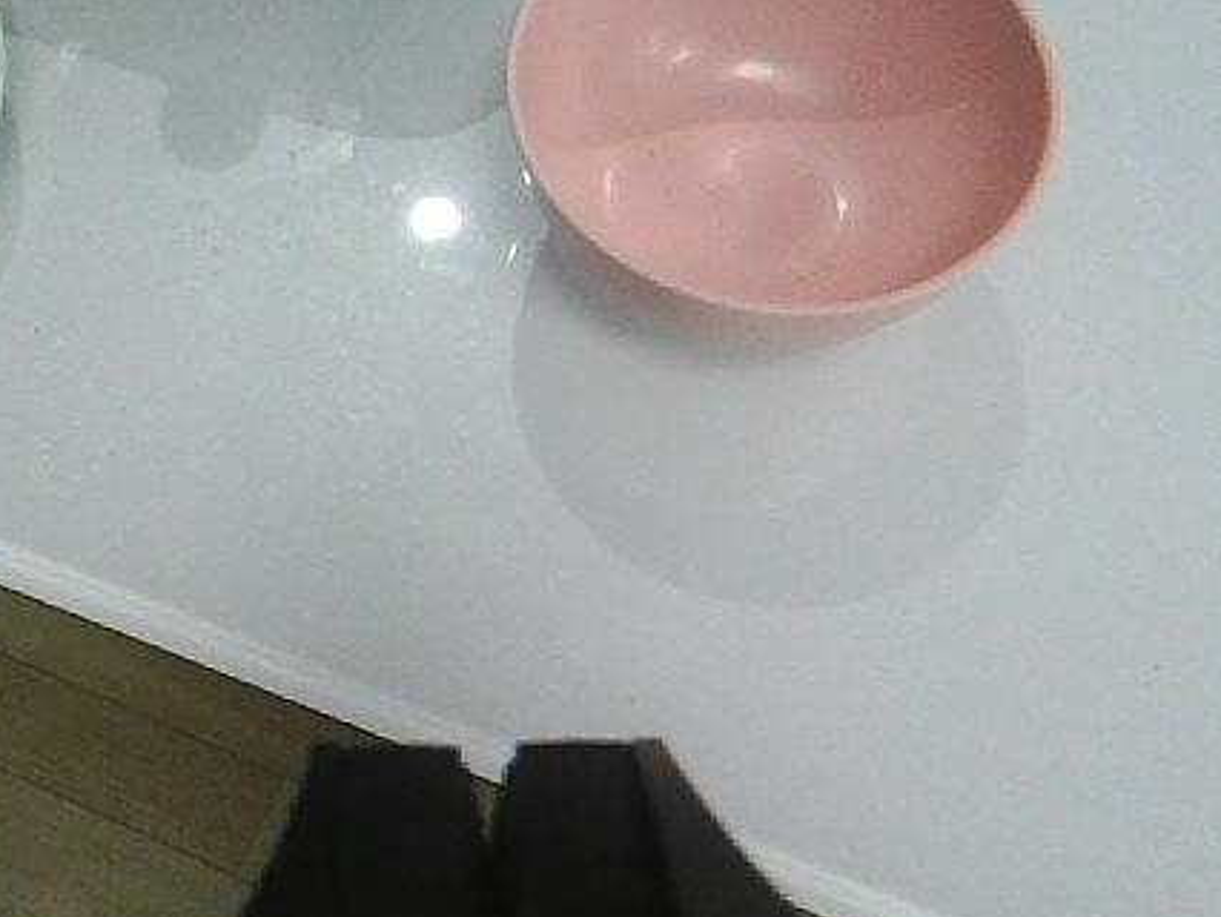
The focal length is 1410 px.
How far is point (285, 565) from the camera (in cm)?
35.8
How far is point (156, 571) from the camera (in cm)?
35.7
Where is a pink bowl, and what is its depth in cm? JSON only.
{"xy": [786, 98], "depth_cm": 39.7}
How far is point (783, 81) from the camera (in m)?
0.396
